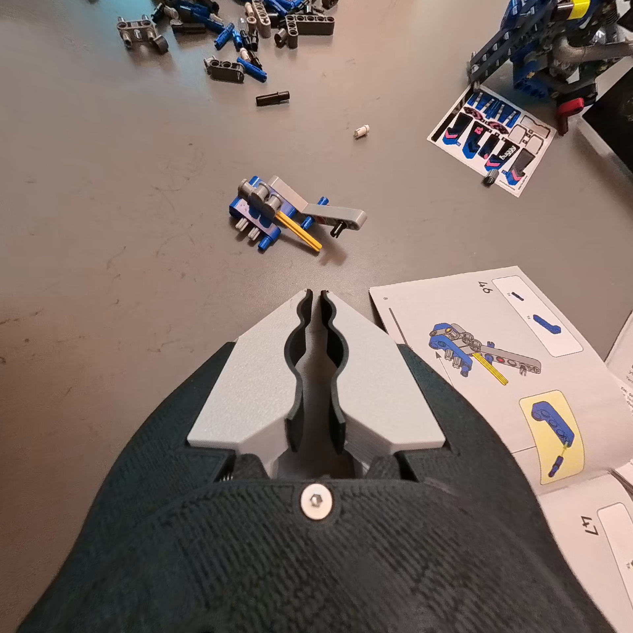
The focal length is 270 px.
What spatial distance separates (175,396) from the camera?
75mm

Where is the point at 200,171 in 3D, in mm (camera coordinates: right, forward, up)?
(-74, 170, 92)

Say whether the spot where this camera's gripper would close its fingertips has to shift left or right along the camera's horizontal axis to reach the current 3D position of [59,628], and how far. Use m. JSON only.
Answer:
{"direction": "left", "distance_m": 0.036}

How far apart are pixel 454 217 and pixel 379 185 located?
5.6cm

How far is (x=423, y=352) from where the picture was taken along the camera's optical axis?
0.137m

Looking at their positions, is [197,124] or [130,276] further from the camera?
[197,124]

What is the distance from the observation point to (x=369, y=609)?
0.125 feet

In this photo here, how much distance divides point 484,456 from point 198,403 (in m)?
0.072

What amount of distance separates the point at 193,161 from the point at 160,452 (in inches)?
6.97

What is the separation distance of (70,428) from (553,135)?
14.65 inches

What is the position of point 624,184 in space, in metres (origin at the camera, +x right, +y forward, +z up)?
(0.239, 0.206, 0.103)

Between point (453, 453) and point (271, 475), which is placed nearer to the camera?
point (453, 453)

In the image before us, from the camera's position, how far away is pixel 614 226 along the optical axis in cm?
19.4

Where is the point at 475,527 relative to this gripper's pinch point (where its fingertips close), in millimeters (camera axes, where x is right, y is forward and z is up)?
(28, -106, -51)

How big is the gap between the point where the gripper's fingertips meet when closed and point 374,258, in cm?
4.5

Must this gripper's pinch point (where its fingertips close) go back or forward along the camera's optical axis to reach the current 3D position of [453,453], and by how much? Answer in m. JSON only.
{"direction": "back", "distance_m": 0.091}

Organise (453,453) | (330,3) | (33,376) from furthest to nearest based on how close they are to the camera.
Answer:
1. (330,3)
2. (33,376)
3. (453,453)

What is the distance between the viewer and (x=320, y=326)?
0.151 m

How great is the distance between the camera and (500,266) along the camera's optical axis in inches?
6.88

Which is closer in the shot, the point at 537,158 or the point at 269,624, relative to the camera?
the point at 269,624

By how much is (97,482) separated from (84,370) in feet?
0.171

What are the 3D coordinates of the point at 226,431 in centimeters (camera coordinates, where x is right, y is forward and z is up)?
(-2.2, 6.6, -2.9)

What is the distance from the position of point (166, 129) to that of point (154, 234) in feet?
0.259

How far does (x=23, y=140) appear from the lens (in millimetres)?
162

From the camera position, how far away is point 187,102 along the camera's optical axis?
0.602ft

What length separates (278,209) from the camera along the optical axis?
0.486 feet

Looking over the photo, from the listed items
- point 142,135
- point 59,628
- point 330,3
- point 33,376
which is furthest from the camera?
point 330,3
